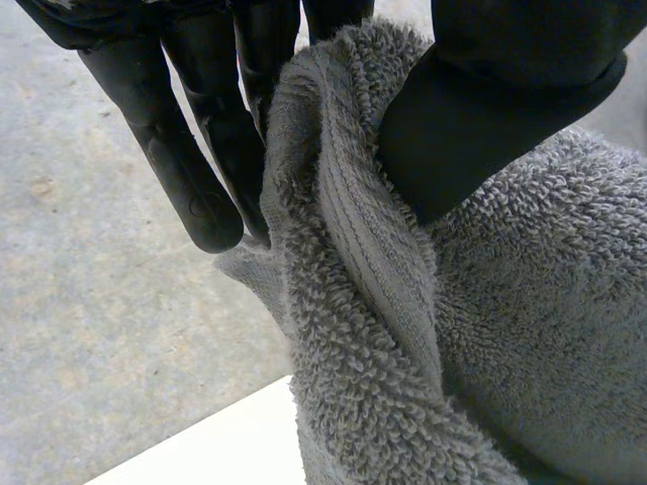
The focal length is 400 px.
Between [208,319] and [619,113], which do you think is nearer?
[208,319]

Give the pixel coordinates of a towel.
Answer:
[485, 334]

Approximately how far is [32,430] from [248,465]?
1.013 feet

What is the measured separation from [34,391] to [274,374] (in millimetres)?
339

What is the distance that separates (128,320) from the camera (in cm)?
58.7

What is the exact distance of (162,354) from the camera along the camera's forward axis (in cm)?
60.3

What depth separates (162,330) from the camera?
1.981ft

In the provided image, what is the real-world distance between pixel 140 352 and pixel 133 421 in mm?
102

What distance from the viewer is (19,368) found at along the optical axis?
534mm

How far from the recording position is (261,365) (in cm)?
66.0

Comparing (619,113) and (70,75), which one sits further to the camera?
(619,113)

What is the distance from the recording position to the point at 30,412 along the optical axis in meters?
0.536

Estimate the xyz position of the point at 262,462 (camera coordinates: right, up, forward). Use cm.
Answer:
(-7.6, -26.4, 48.1)

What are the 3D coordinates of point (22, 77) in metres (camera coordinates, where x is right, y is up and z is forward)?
(-0.418, 0.234, 0.545)

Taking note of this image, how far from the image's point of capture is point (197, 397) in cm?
61.9

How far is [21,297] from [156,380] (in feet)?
0.709

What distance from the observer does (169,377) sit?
1.984 ft
